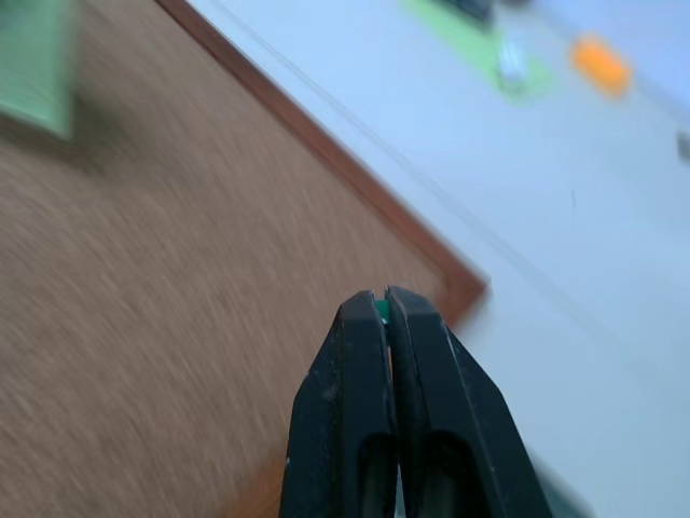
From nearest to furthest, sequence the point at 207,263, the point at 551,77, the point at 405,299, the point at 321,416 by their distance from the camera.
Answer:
1. the point at 321,416
2. the point at 405,299
3. the point at 207,263
4. the point at 551,77

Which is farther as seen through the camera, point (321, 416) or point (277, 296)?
point (277, 296)

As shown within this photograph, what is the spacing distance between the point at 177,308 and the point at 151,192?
5.6cm

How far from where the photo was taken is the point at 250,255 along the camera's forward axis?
0.596 feet

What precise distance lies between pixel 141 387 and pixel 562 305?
8.95 inches

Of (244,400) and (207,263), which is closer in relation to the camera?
(244,400)

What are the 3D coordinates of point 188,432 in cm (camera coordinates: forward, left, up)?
(13.6, 4.9, -5.6)

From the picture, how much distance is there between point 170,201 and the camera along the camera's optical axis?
18.3 centimetres

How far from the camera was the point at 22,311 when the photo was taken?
13.9cm

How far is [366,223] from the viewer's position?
21.6 cm

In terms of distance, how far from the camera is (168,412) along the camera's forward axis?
0.450 feet

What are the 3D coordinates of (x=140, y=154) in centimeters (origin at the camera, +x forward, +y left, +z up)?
(19.1, 9.1, 4.7)

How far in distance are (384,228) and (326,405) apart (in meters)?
0.161

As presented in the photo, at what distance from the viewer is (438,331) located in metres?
0.075

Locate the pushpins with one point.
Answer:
(383, 312)

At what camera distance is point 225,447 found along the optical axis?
0.138 m

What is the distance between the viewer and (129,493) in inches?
4.80

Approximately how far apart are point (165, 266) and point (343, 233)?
82 millimetres
